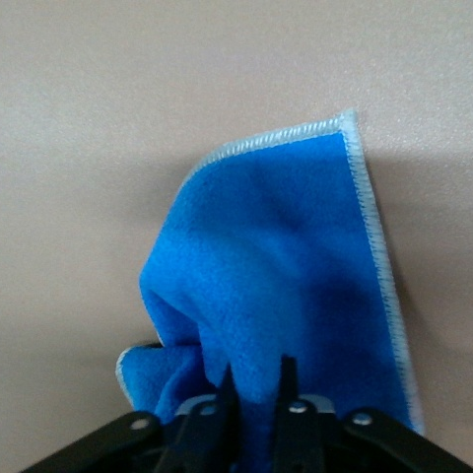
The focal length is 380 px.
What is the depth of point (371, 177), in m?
0.158
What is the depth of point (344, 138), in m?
0.156
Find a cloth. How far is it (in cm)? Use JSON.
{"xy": [267, 266], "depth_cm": 14.3}
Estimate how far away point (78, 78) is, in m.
0.178
